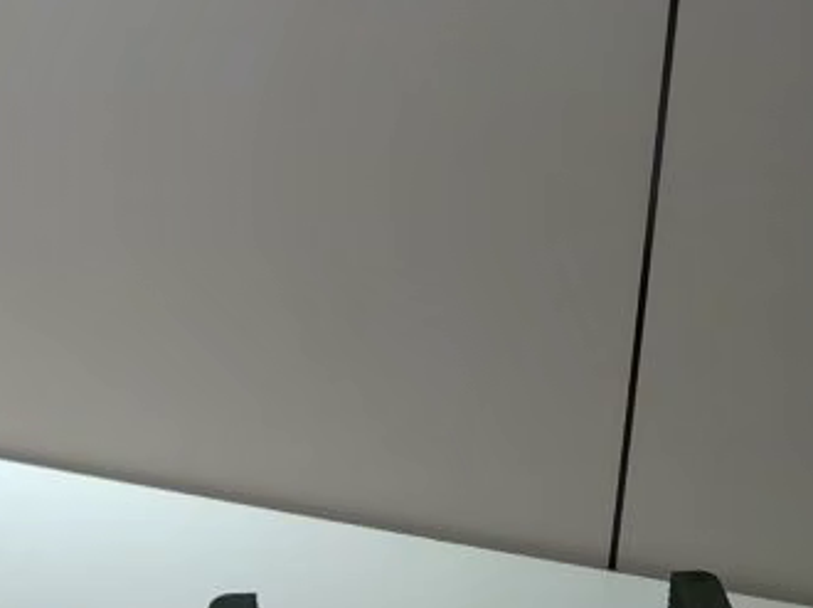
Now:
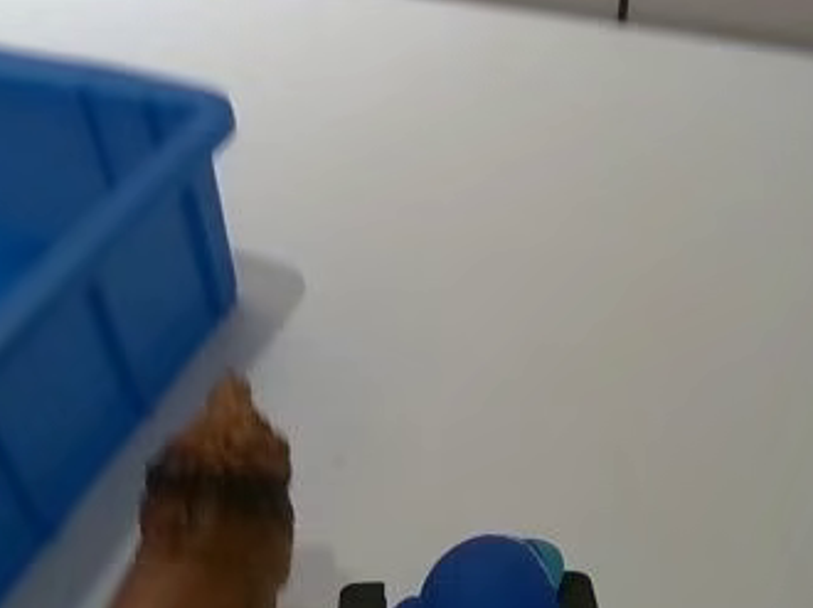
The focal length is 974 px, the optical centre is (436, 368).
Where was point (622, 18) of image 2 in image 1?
[612, 565]
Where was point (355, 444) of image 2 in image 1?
out of view
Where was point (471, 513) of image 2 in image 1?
out of view
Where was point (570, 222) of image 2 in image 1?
out of view
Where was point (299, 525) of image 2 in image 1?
out of view
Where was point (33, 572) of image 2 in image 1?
out of view
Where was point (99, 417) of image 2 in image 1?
out of view
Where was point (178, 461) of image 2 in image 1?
out of view
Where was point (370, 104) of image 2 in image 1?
out of view
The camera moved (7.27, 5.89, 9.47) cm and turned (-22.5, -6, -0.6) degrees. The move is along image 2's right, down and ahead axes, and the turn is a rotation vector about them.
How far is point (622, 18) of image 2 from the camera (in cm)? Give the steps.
Same point in image 1: (612, 565)
Lens distortion: small
Without the rotation = (612, 565) rotated by (22.5, 6, 0.6) degrees = (721, 180)
Shift in y = 180 - 18 = 162 px
Pixels from centre = 180 - 368 = -188 px
Depth = (focal length × move down - pixels from centre × move ahead) / shift = (974 × 5.89 - (-188) × 9.47) / 162 = (5736.86 - (-1780.36)) / 162 = 7517.22 / 162 = 46.4 cm
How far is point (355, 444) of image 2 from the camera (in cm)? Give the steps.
Same point in image 1: out of view, so can't triangulate
Estimated depth ≈ 28.2 cm
